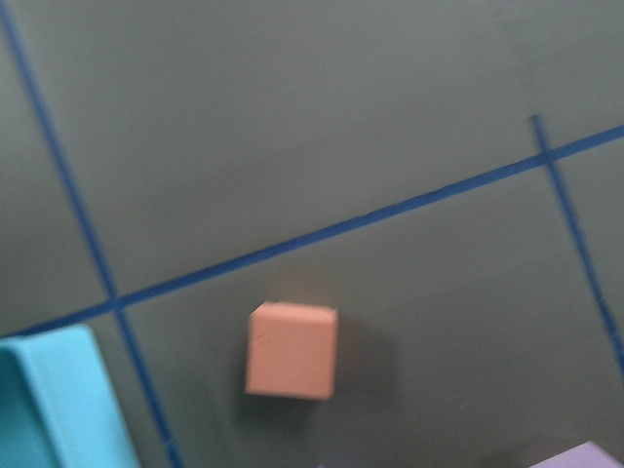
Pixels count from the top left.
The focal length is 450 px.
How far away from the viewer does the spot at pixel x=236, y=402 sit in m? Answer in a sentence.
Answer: From the lens, the spot at pixel x=236, y=402 is about 0.398 metres away.
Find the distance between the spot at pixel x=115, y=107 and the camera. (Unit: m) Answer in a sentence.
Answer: From where the picture was taken, the spot at pixel x=115, y=107 is about 0.395 metres away.
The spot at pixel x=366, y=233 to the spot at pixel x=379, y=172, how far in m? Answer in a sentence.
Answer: Between the spot at pixel x=366, y=233 and the spot at pixel x=379, y=172, the distance is 0.054 metres.
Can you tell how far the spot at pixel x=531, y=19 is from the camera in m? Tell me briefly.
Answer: The spot at pixel x=531, y=19 sits 0.383 metres from the camera.
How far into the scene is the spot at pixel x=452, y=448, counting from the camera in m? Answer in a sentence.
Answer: The spot at pixel x=452, y=448 appears at a camera distance of 0.394 metres.
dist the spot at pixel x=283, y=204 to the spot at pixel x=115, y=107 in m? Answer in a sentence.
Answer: The distance of the spot at pixel x=283, y=204 from the spot at pixel x=115, y=107 is about 0.169 metres.
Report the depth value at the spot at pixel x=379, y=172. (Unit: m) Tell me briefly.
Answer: The spot at pixel x=379, y=172 sits 0.390 metres from the camera.
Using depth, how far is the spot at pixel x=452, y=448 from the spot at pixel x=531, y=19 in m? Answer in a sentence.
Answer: distance from the spot at pixel x=452, y=448 to the spot at pixel x=531, y=19 is roughly 0.375 metres
